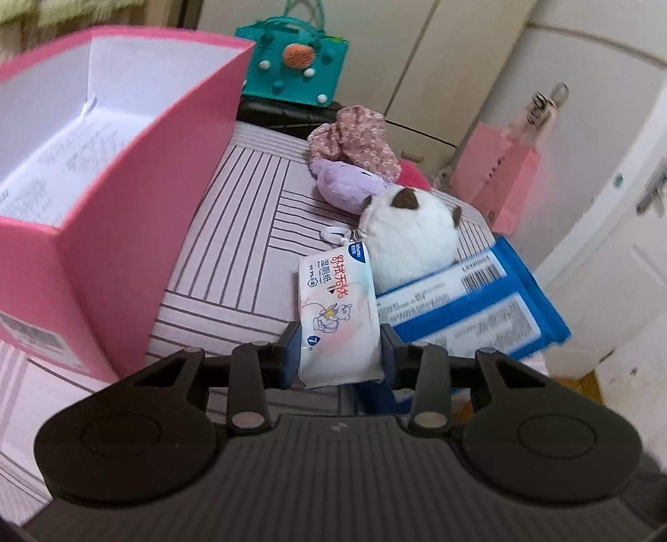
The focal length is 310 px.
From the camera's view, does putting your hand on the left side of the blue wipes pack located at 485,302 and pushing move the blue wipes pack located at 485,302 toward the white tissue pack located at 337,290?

No.

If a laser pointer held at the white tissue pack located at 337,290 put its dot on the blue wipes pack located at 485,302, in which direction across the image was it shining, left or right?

Right.

